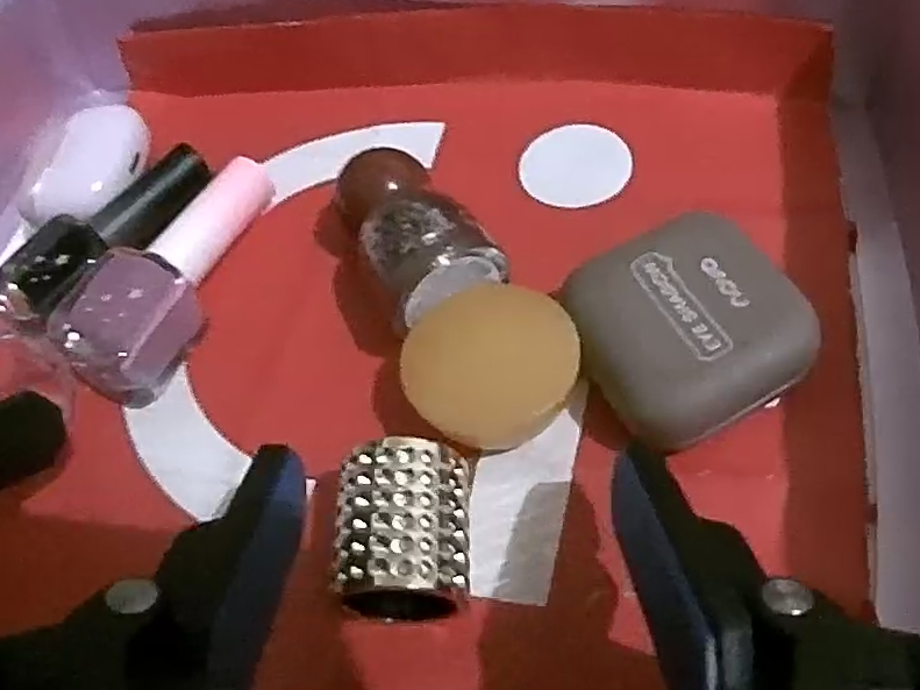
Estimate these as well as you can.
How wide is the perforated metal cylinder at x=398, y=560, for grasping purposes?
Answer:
About 2.4 centimeters
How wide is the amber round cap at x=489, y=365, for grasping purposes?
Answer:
About 3.8 centimeters
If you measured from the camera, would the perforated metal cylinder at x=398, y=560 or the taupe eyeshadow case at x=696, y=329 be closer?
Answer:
The perforated metal cylinder
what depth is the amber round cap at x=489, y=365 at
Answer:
About 14.6 centimeters
